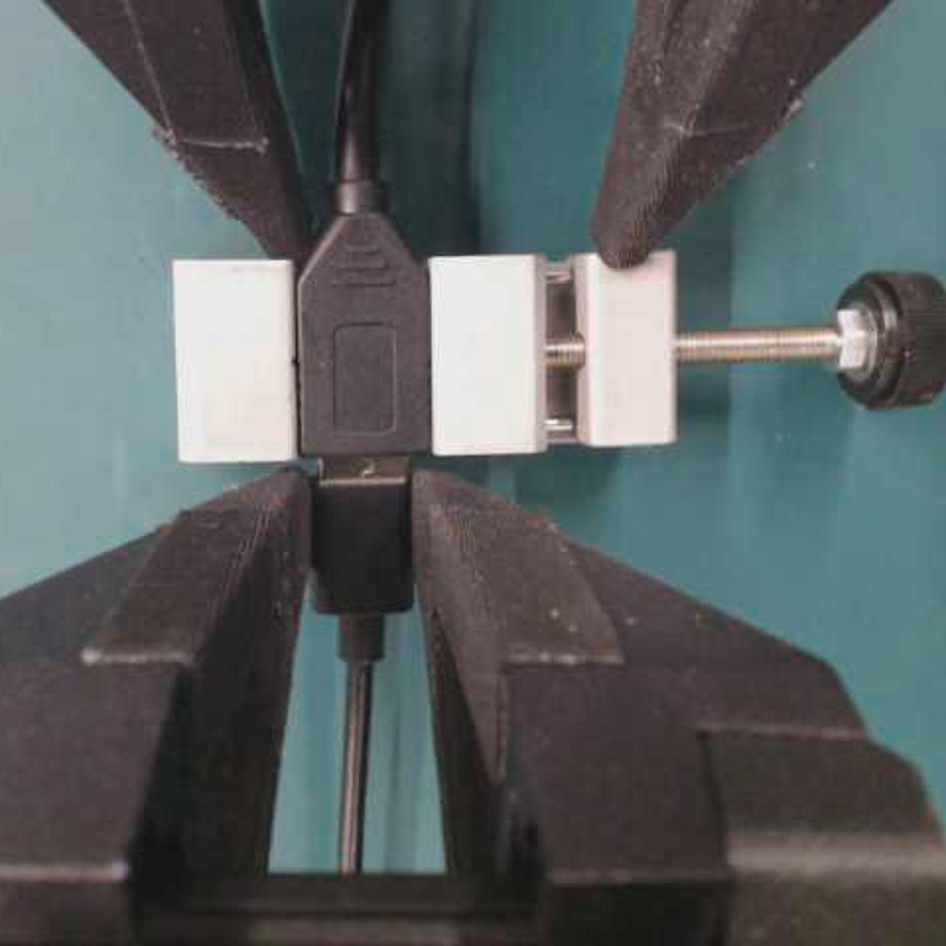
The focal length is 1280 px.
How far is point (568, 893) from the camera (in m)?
0.066
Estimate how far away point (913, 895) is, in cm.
6.7
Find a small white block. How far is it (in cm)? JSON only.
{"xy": [233, 304], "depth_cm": 16.0}
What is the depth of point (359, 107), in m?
0.161
